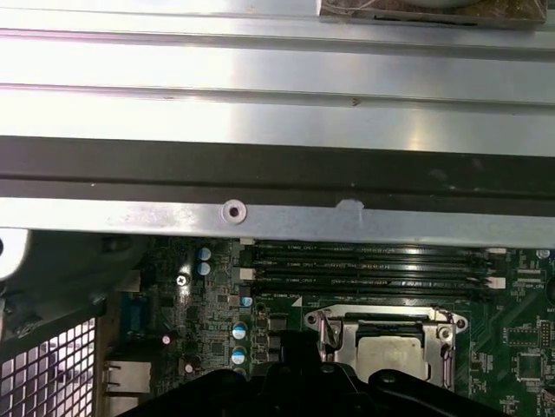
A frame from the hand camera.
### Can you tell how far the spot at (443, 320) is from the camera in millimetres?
214

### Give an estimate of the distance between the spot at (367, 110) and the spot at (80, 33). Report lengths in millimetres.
211

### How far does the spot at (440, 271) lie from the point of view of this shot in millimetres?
214

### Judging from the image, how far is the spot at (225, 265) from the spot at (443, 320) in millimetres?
141

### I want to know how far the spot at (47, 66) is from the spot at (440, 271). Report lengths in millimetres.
300

